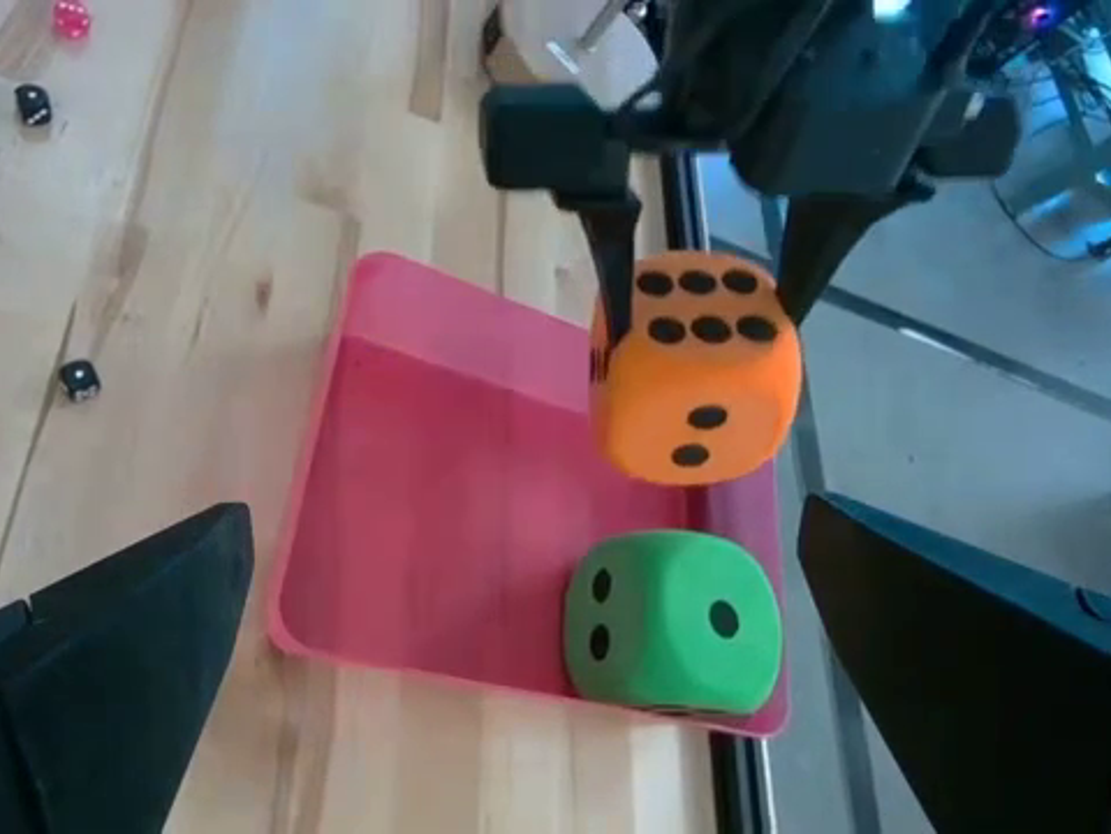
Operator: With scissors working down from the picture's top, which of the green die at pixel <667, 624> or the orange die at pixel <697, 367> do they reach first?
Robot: The orange die.
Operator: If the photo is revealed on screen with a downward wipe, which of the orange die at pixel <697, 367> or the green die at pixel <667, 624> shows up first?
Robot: The orange die.
